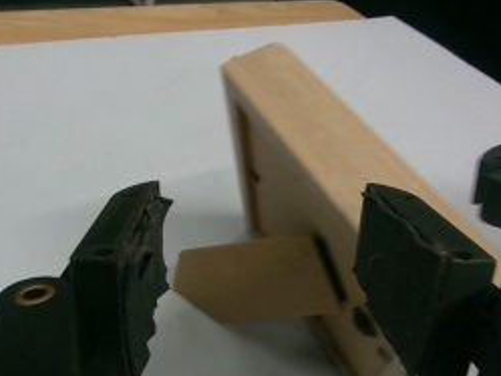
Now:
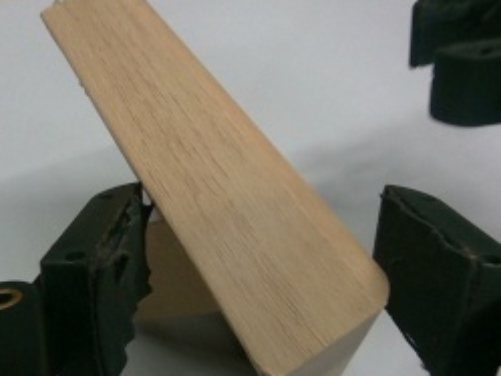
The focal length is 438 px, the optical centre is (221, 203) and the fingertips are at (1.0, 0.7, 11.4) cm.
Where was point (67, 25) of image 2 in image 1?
[245, 77]
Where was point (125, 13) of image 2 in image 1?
[293, 71]
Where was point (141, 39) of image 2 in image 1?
[310, 93]
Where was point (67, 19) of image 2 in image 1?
[245, 72]
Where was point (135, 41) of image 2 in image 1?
[306, 94]
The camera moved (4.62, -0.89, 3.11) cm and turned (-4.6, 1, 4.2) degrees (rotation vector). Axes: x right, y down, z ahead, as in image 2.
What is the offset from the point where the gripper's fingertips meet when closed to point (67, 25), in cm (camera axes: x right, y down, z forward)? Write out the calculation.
Same point in image 1: (245, 77)
Lens distortion: small
Without the rotation = (245, 77) rotated by (4.6, -1, -4.2) degrees = (227, 37)
Parallax in x = 227 − 67 = 160 px
Pixels from centre = 227 − 221 = 6 px
Depth = (focal length × move right − pixels from centre × move ahead) / parallax = (438 × 4.62 − 6 × 3.11) / 160 = (2023.56 − 18.66) / 160 = 2004.9 / 160 = 12.5 cm
Right of the camera = (x − centre x) × depth / focal length = (67 − 221) × 12.5 / 438 = -4.4 cm
Down from the camera = (y − centre y) × depth / focal length = (25 − 203) × 12.5 / 438 = -5.1 cm
From the fingertips = (right, down, depth) − fingertips = (-4.4, -5.1, 12.5) − (1.0, 0.7, 11.4) = (-5.4, -5.8, 1.1) cm
Between the fingers? no
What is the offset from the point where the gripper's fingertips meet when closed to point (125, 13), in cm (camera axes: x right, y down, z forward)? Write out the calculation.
Same point in image 1: (293, 71)
Lens distortion: small
Without the rotation = (293, 71) rotated by (4.6, -1, -4.2) degrees = (276, 27)
Parallax in x = 276 − 125 = 151 px
Pixels from centre = 276 − 221 = 55 px
Depth = (focal length × move right − pixels from centre × move ahead) / parallax = (438 × 4.62 − 55 × 3.11) / 151 = (2023.56 − 171.05) / 151 = 1852.51 / 151 = 12.3 cm
Right of the camera = (x − centre x) × depth / focal length = (125 − 221) × 12.3 / 438 = -2.7 cm
Down from the camera = (y − centre y) × depth / focal length = (13 − 203) × 12.3 / 438 = -5.3 cm
From the fingertips = (right, down, depth) − fingertips = (-2.7, -5.3, 12.3) − (1.0, 0.7, 11.4) = (-3.7, -6.0, 0.9) cm
Between the fingers? no
